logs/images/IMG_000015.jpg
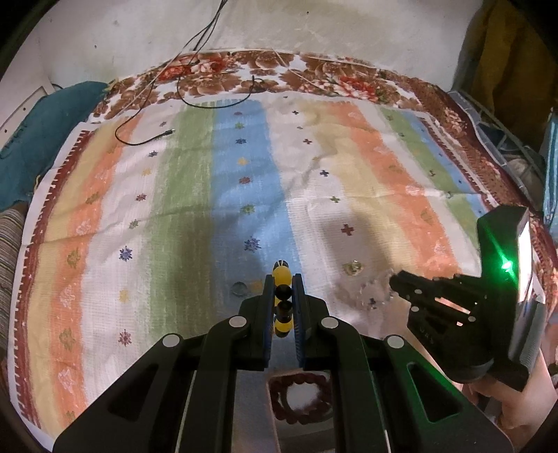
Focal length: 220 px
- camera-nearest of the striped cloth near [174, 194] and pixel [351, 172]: striped cloth near [174, 194]
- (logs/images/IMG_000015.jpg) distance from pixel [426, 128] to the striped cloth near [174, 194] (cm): 82.1
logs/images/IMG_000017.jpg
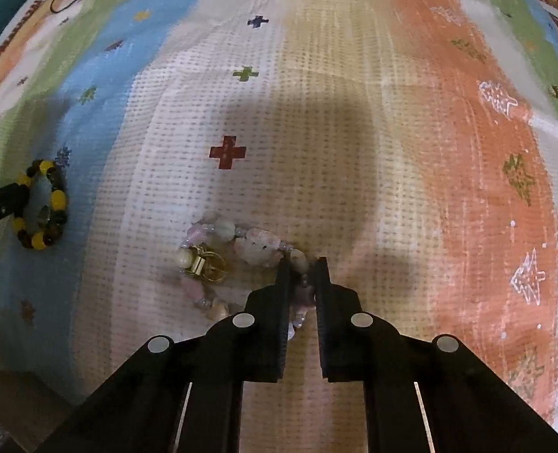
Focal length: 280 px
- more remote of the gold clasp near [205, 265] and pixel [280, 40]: pixel [280, 40]
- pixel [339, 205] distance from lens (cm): 13.0
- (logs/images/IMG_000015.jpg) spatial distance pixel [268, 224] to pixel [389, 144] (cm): 40.2
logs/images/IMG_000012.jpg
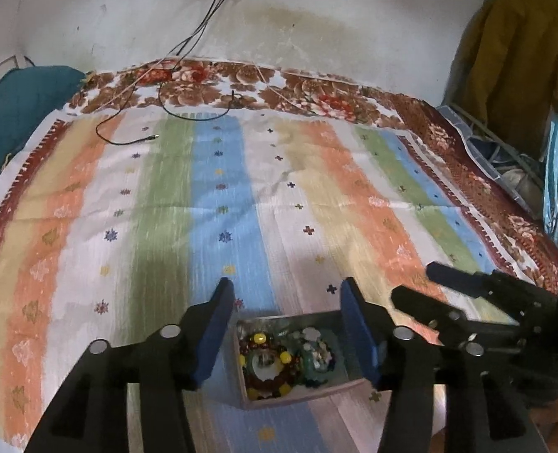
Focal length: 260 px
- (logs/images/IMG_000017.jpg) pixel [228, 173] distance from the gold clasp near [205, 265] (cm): 4.7
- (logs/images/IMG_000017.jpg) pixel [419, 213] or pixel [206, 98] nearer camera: pixel [419, 213]
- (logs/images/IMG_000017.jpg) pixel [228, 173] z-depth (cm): 13.7
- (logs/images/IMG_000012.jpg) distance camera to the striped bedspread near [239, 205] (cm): 44.6
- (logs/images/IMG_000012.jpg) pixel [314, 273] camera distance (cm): 38.1
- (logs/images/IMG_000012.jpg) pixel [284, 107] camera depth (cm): 78.2
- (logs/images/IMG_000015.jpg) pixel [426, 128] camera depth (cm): 59.2
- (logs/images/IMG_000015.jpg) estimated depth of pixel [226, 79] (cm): 56.1
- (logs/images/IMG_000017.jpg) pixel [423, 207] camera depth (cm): 12.8
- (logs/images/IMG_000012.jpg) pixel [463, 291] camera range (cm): 16.1
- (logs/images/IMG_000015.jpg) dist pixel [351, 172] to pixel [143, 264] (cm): 37.7
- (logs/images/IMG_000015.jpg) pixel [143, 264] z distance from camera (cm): 24.4
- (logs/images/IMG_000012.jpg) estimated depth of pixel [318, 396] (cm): 22.1
